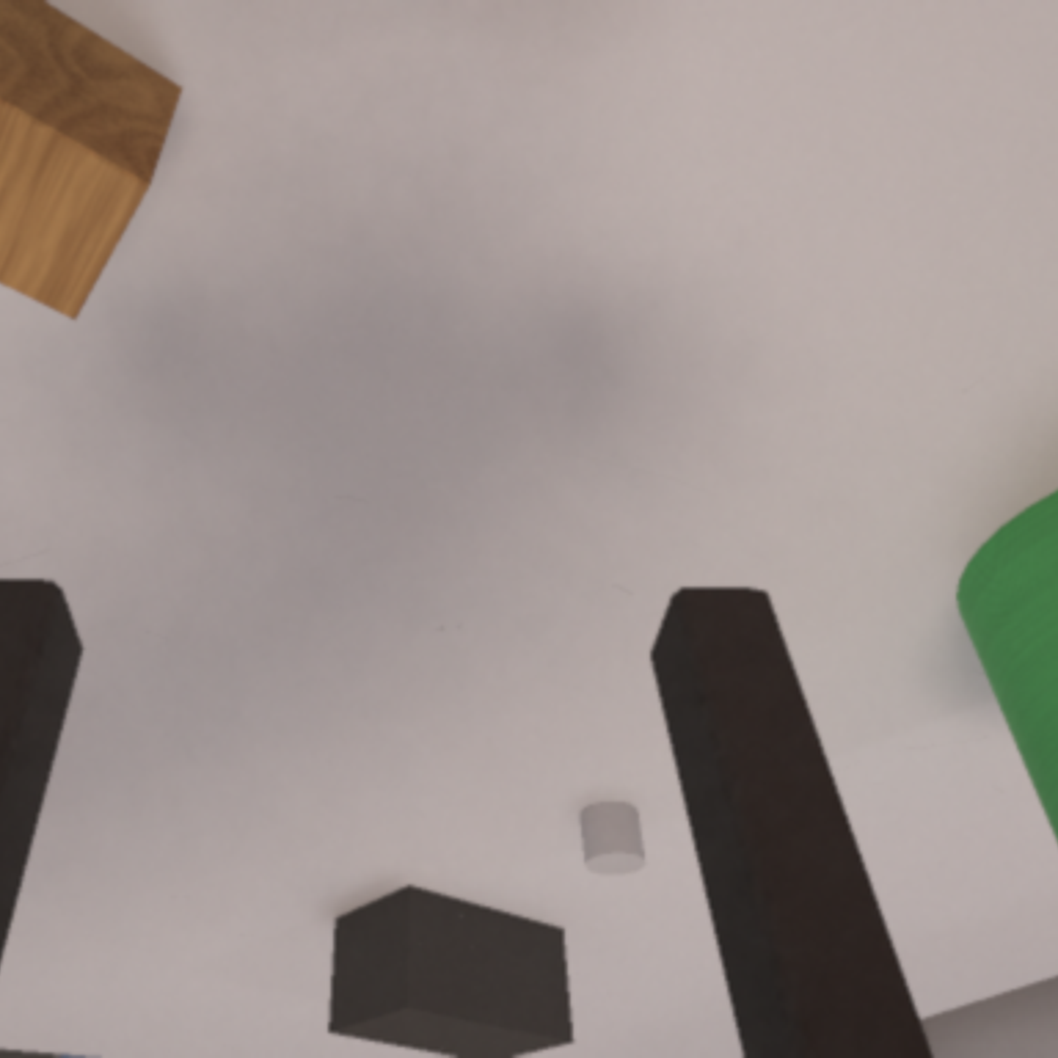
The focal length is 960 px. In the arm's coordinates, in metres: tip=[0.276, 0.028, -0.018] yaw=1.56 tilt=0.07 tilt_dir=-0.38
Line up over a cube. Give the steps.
Cube: at (31, 152)
Spot straight below the gripper: (388, 190)
Offset right in the picture ~ -0.043 m
Offset up in the picture ~ 0.020 m
Picture right, in the arm's axes = (cos(yaw), sin(yaw)) = (cos(1.56), sin(1.56)) = (0.011, 1.000)
Picture up, in the arm's axes = (-sin(yaw), cos(yaw)) = (-1.000, 0.011)
Move = offset right * picture right + offset up * picture up = -0.043 * (0.011, 1.000) + 0.020 * (-1.000, 0.011) = (-0.020, -0.043) m
Goal = tip + move = (0.276, 0.028) + (-0.020, -0.043) = (0.256, -0.015) m
Length of the move = sqrt((-0.020)**2 + (-0.043)**2) = 0.047 m
Lined up already (within 0.02 m)? 0.047 >= 0.02, so no
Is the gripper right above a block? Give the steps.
Block: at (450, 976)
Spot straight below the gripper: (388, 190)
Offset right in the picture ~ 0.032 m
Offset up in the picture ~ -0.320 m
Picture right, in the arm's axes = (cos(yaw), sin(yaw)) = (cos(1.56), sin(1.56)) = (0.011, 1.000)
Picture up, in the arm's axes = (-sin(yaw), cos(yaw)) = (-1.000, 0.011)
Move = offset right * picture right + offset up * picture up = 0.032 * (0.011, 1.000) + (-0.320) * (-1.000, 0.011) = (0.320, 0.028) m
Goal = tip + move = (0.276, 0.028) + (0.320, 0.028) = (0.596, 0.056) m
Length of the move = sqrt(0.320**2 + 0.028**2) = 0.321 m
Lined up (within 0.02 m)? 0.321 >= 0.02, so no
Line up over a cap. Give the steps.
Cap: at (613, 838)
Spot straight below the gripper: (388, 190)
Offset right in the picture ~ 0.079 m
Offset up in the picture ~ -0.222 m
Picture right, in the arm's axes = (cos(yaw), sin(yaw)) = (cos(1.56), sin(1.56)) = (0.011, 1.000)
Picture up, in the arm's axes = (-sin(yaw), cos(yaw)) = (-1.000, 0.011)
Move = offset right * picture right + offset up * picture up = 0.079 * (0.011, 1.000) + (-0.222) * (-1.000, 0.011) = (0.223, 0.077) m
Goal = tip + move = (0.276, 0.028) + (0.223, 0.077) = (0.499, 0.105) m
Length of the move = sqrt(0.223**2 + 0.077**2) = 0.236 m
Lined up already (within 0.02 m)? 0.236 >= 0.02, so no
